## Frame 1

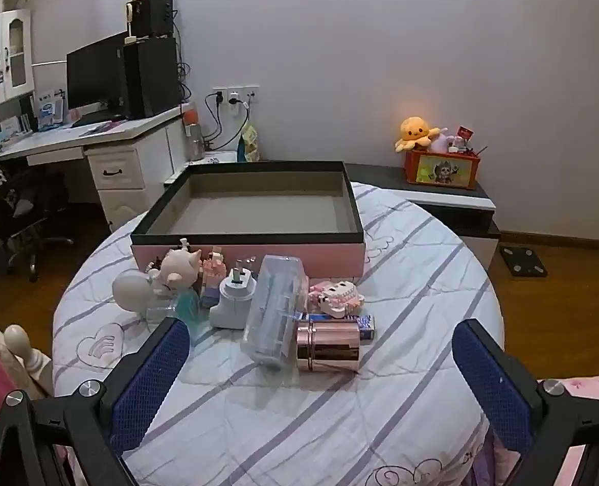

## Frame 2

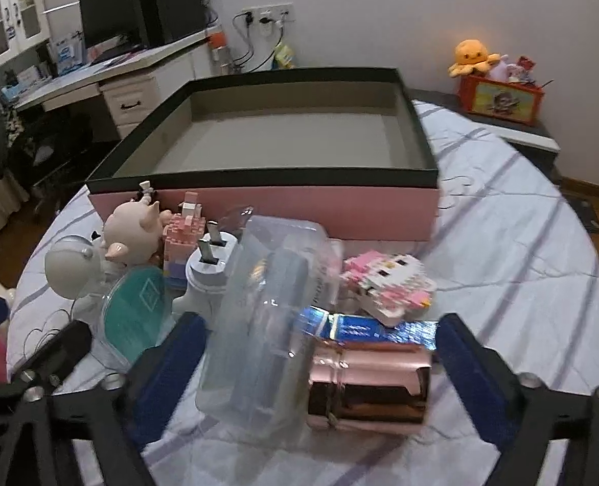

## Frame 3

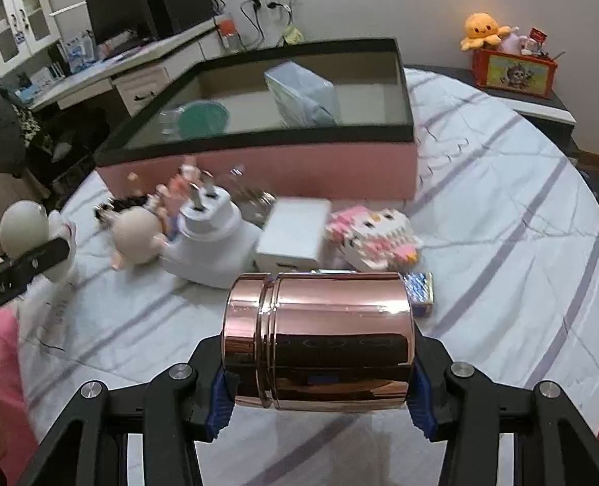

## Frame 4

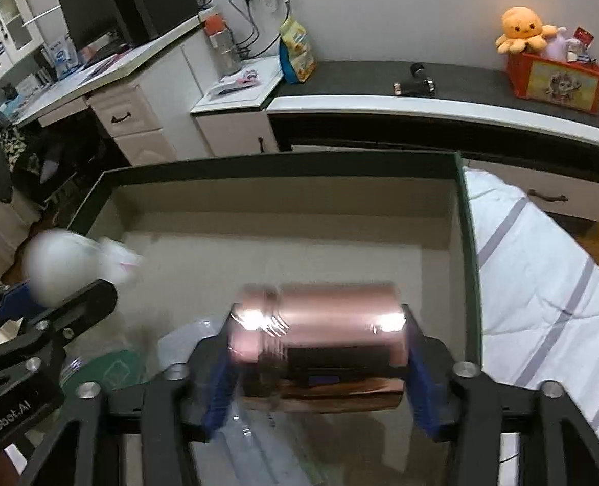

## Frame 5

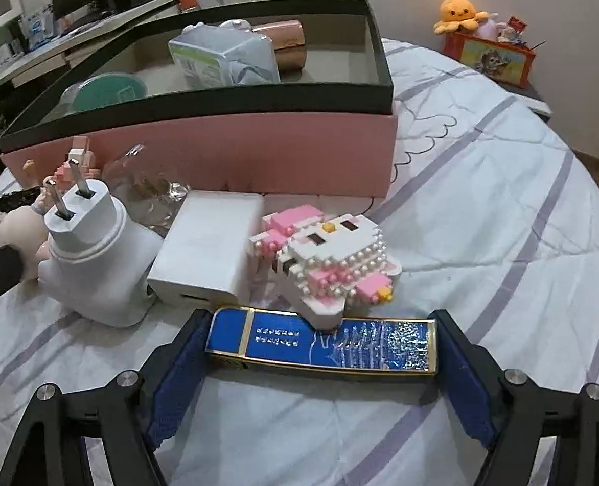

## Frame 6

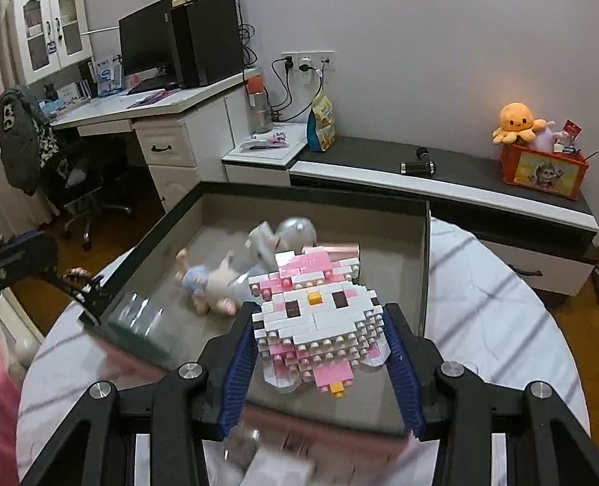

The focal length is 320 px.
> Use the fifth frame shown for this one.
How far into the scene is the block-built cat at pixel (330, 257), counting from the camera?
4.0 inches
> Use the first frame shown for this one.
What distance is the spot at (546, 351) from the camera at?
37.5 inches
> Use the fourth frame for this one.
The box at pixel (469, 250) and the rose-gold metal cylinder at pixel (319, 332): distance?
3.2 inches
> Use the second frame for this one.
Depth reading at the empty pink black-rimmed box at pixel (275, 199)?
8.3 inches
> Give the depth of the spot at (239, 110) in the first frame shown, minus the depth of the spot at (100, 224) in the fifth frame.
53.7 inches
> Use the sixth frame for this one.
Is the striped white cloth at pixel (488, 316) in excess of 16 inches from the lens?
nope
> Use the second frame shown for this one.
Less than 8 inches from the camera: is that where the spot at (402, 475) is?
yep
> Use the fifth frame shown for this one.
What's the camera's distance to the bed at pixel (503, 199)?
5.6 inches
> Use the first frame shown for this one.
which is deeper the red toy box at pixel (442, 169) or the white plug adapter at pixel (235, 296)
the red toy box
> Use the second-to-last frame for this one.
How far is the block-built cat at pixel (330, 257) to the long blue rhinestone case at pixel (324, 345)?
1.1 inches
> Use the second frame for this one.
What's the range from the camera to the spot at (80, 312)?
7.7 inches
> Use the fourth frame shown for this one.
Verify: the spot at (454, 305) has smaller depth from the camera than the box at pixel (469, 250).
nope
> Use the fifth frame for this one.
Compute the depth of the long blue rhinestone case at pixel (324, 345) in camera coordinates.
3.9 inches
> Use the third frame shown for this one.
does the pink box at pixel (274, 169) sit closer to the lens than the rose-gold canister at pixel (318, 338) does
nope
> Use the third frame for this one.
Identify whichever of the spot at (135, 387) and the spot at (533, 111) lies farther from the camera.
the spot at (533, 111)
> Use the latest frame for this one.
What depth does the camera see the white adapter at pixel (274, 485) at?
6.2 inches
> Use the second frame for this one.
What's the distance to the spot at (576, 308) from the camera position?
5.9 inches
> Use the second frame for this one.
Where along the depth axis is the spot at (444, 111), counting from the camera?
14.1 inches
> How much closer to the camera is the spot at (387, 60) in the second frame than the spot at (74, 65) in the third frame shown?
14.9 inches
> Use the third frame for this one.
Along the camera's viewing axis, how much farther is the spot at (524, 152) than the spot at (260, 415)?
3.3 inches
